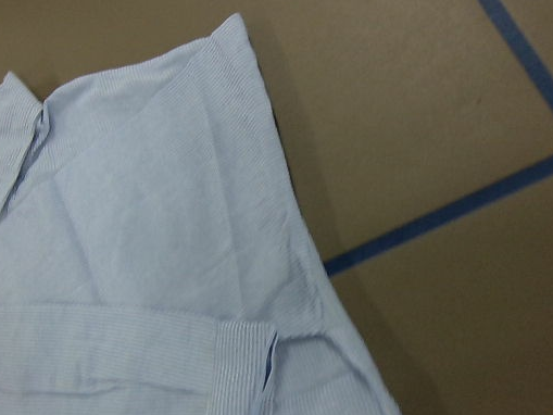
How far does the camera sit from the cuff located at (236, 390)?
roughly 11.8 in
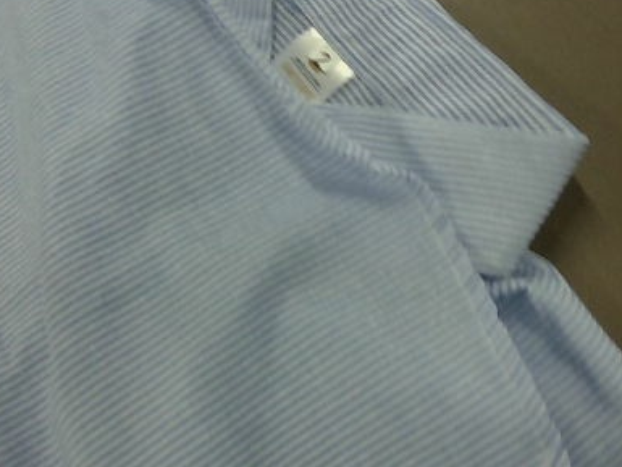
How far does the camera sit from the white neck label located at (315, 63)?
roughly 9.9 in
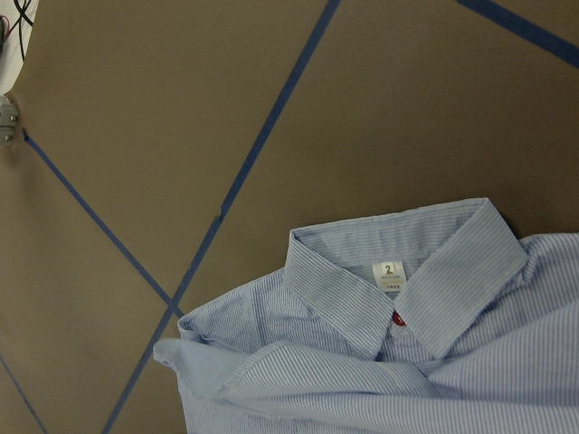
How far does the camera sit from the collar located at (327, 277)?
roughly 13.8 in
